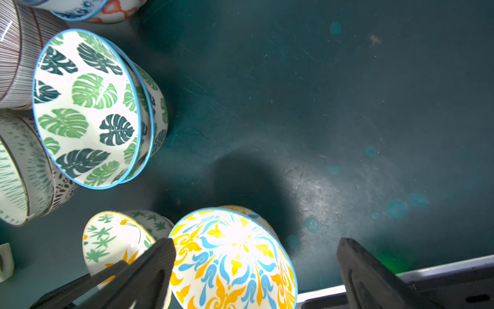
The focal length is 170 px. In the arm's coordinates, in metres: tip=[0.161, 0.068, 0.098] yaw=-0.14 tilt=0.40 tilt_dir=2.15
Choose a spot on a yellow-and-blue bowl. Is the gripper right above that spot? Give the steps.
Yellow-and-blue bowl: at (232, 254)
Where the gripper would land: (278, 188)
Error right in the picture ≈ -0.043 m
Error up in the picture ≈ -0.065 m
Picture right, in the arm's axes = (cos(yaw), sin(yaw)) = (cos(-0.14), sin(-0.14)) = (0.990, -0.140)
Picture up, in the arm's axes = (-sin(yaw), cos(yaw)) = (0.140, 0.990)
Move = error right · picture right + error up · picture up = -0.043 · (0.990, -0.140) + (-0.065) · (0.140, 0.990) = (-0.052, -0.058) m
Target = tip + move = (0.161, 0.068) + (-0.052, -0.058) = (0.109, 0.010) m
Distance to move = √((-0.052)² + (-0.058)²) = 0.078 m
Lined up (within 0.02 m)? 0.078 ≥ 0.02, so no
